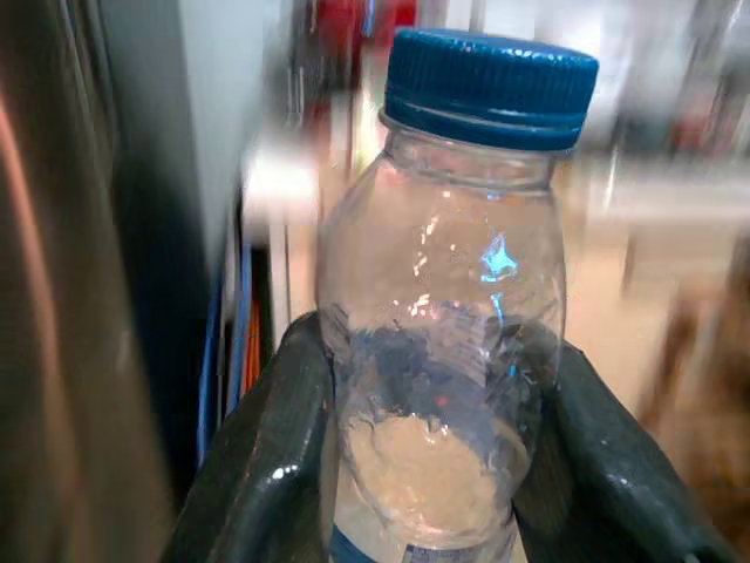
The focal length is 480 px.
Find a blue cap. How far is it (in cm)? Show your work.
Position in the image: (477, 88)
Edge pixels: (388, 75), (588, 105)
Apparent span = sqrt((588 - 388)^2 + (105 - 75)^2) = 202 px
Actual span: about 2.8 cm
Depth = focal length * actual span / apparent span = 480 * 2.8 / 202 = 6.7 cm
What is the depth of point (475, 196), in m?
0.070
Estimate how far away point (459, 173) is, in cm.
7.0
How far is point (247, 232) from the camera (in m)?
0.480
